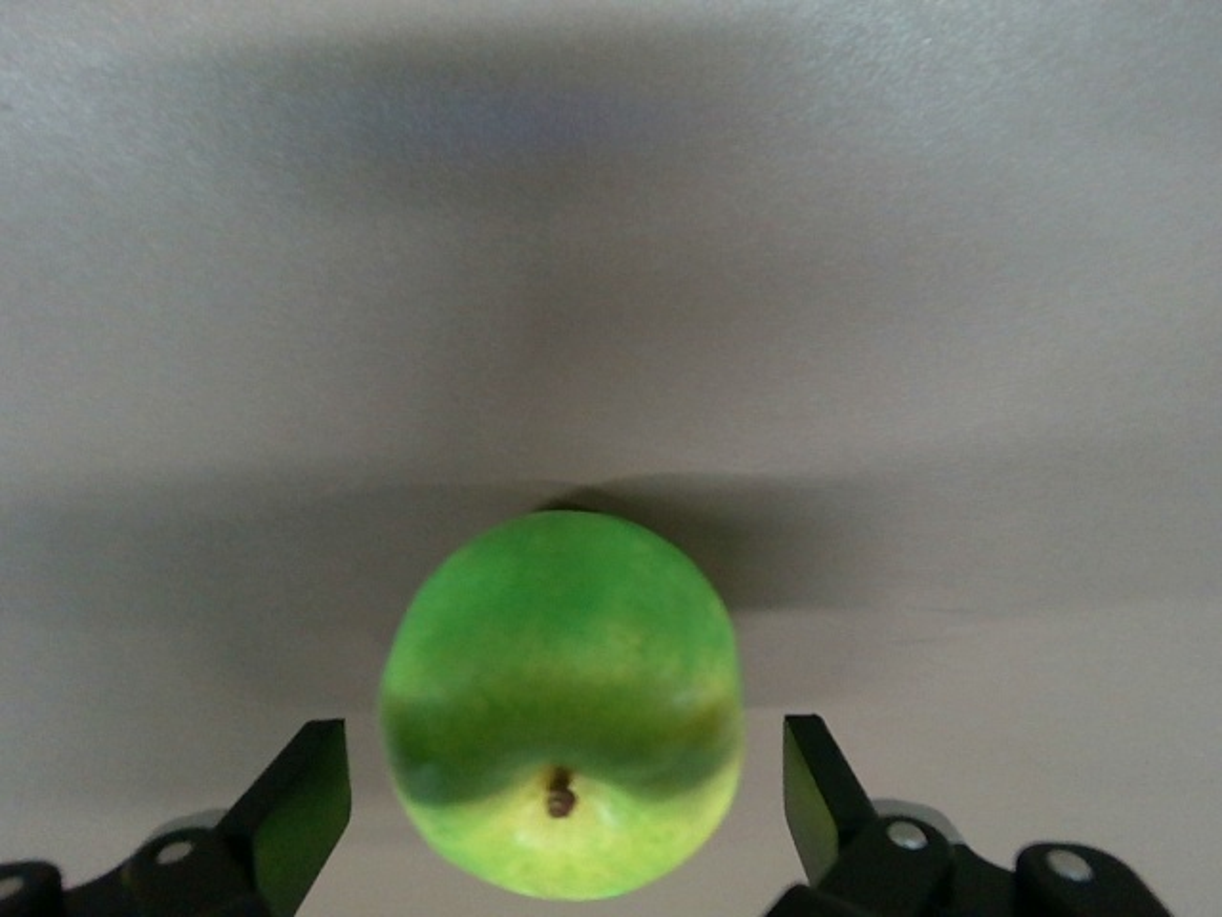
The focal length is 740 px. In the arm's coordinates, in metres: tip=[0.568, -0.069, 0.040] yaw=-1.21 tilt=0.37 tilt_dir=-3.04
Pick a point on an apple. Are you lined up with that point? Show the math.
Apple: pixel (562, 707)
Where the gripper would land: (567, 730)
Gap right in the picture: about 0.002 m
Gap up in the picture: about 0.020 m
Picture right, in the arm's axes = (cos(yaw), sin(yaw)) = (cos(-1.21), sin(-1.21)) = (0.353, -0.936)
Picture up, in the arm's axes = (-sin(yaw), cos(yaw)) = (0.936, 0.353)
Move = gap right * picture right + gap up * picture up = 0.002 * (0.353, -0.936) + 0.020 * (0.936, 0.353) = (0.019, 0.005) m
New position = tip + move = (0.568, -0.069) + (0.019, 0.005) = (0.587, -0.064) m
Length of the move = sqrt(0.019^2 + 0.005^2) = 0.01965 m
Lined up (within 0.02 m)? 0.01965 < 0.02, so yes
